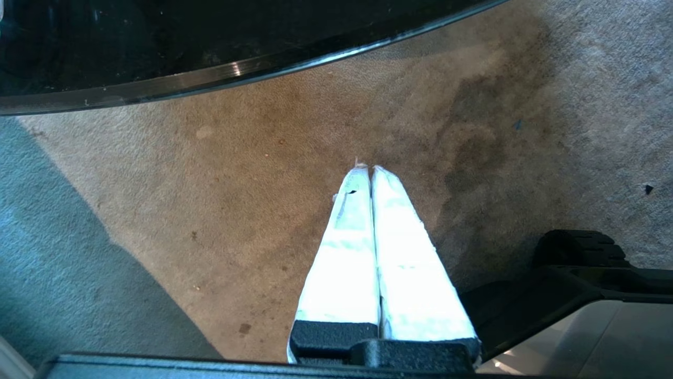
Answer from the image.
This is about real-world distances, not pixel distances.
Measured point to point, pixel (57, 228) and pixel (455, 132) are 27.2 inches apart.
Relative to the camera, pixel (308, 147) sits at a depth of 21.3 inches.
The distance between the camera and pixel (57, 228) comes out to 23.2 inches.
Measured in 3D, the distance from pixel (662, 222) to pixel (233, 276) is 28.1 inches.
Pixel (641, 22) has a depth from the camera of 19.1 inches.
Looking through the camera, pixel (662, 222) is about 21.4 inches away.
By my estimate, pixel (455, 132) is 20.8 inches from the camera.
